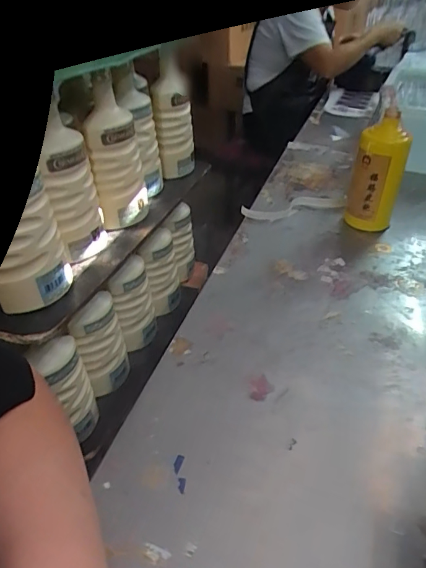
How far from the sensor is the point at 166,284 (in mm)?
903

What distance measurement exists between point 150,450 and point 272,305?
0.882 feet

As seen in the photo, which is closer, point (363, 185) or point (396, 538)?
point (396, 538)

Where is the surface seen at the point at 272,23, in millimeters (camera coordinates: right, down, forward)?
(137, -597, 1026)

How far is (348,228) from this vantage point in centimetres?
78.6

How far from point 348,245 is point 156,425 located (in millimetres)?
454

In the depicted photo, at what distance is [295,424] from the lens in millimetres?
467

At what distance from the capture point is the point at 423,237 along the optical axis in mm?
796

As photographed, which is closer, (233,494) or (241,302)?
(233,494)

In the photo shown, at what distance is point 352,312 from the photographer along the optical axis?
61.1cm

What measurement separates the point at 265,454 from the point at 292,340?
16.2 centimetres

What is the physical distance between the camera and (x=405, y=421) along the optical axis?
1.562 feet

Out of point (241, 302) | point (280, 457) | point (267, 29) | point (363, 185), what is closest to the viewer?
point (280, 457)

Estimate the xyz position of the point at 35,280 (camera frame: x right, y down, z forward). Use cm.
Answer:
(-21.5, -0.4, 54.2)

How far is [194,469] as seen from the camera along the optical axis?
1.370ft

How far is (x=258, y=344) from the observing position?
550 millimetres

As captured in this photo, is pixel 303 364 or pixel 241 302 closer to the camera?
pixel 303 364

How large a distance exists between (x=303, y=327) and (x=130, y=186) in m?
0.327

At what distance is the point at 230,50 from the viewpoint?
1.719 meters

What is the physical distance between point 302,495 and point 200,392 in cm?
14.8

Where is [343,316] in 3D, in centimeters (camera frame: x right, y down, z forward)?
(17.6, 4.4, 60.2)

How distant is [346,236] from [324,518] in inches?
19.32

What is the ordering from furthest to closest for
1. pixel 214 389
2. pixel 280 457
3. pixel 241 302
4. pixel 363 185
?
pixel 363 185 → pixel 241 302 → pixel 214 389 → pixel 280 457
